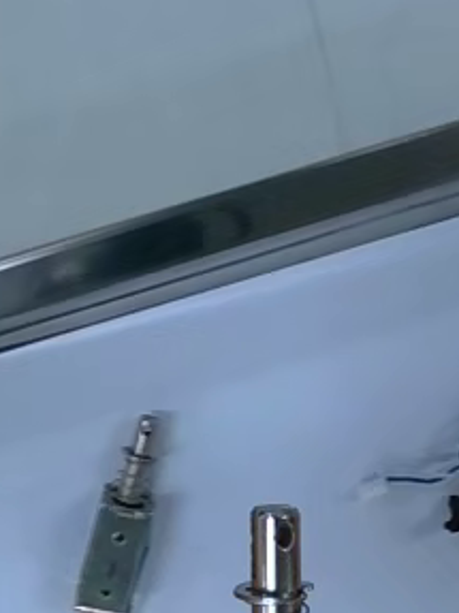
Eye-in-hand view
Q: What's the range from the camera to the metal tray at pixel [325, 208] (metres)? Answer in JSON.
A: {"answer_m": 0.185}
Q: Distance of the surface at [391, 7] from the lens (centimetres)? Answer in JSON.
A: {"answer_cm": 21.1}
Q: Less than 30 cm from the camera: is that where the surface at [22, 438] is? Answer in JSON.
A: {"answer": true}
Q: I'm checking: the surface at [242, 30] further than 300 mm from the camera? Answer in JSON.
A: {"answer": false}
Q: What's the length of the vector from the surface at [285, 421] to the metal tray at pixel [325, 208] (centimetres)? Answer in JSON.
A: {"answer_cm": 6.3}
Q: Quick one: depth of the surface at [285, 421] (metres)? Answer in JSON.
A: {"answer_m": 0.220}
